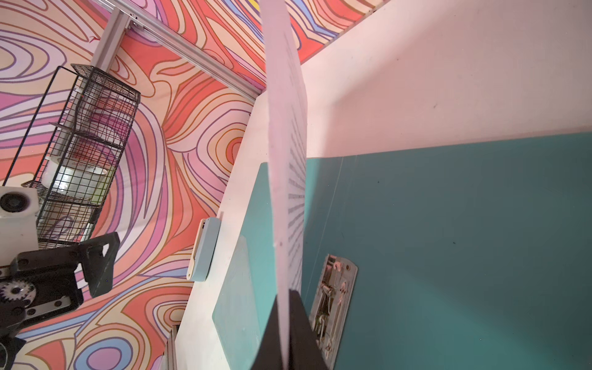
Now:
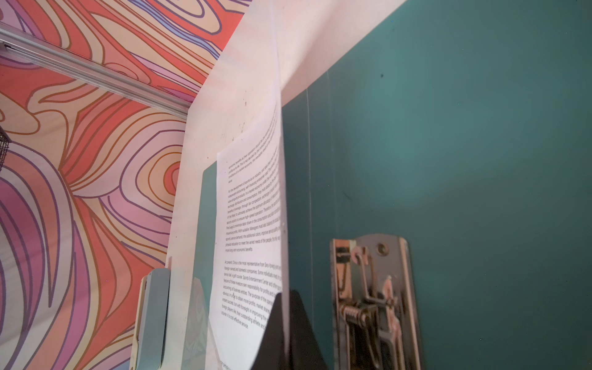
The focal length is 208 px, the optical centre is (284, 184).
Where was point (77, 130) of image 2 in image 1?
[176, 99]
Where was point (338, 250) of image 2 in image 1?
[329, 259]
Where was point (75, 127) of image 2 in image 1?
[176, 96]
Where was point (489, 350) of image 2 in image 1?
[367, 317]
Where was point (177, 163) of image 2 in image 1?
[238, 138]
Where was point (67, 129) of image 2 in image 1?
[171, 97]
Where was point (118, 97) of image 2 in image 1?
[207, 76]
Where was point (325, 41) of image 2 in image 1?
[362, 132]
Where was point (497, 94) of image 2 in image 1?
[409, 225]
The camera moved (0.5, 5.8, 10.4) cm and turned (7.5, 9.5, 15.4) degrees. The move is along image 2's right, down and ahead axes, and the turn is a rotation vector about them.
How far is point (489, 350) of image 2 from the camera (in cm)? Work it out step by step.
In image 1: (367, 317)
Lens distortion: small, but non-square pixels can throw off triangulation
Depth by eye ≈ 6.4 cm
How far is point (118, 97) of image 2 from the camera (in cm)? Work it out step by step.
In image 1: (207, 76)
Lens distortion: small, but non-square pixels can throw off triangulation
Depth by eye ≈ 51.2 cm
